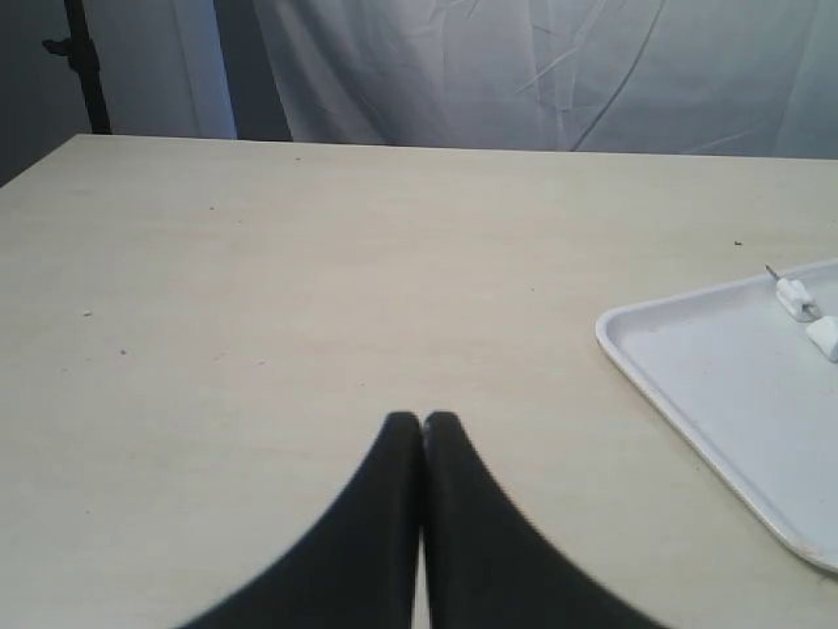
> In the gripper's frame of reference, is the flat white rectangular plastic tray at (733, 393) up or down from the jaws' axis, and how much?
down 0.114 m
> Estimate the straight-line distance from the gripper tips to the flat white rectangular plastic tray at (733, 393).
0.304 m
